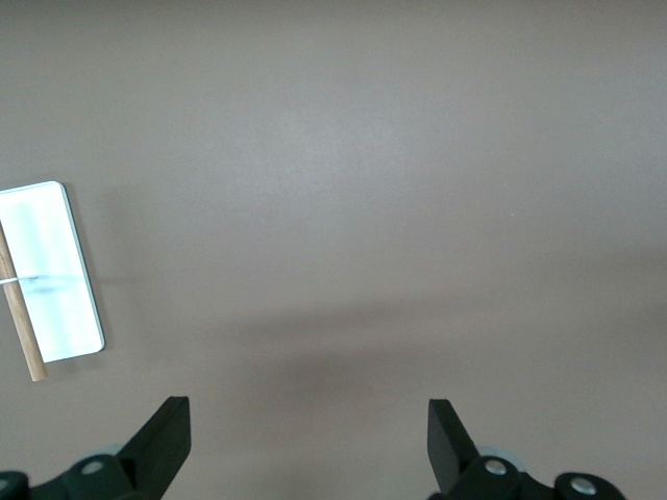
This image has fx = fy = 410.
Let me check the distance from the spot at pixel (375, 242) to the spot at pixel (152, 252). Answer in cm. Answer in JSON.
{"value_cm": 30.4}

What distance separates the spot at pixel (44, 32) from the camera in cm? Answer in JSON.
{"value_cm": 50.9}

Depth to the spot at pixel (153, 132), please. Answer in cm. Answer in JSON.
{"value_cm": 52.8}

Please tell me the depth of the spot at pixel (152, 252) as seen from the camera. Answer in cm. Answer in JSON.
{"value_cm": 54.8}

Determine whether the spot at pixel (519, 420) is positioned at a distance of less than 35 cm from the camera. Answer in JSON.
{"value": false}

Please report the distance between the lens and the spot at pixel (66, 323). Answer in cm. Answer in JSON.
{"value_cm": 55.3}

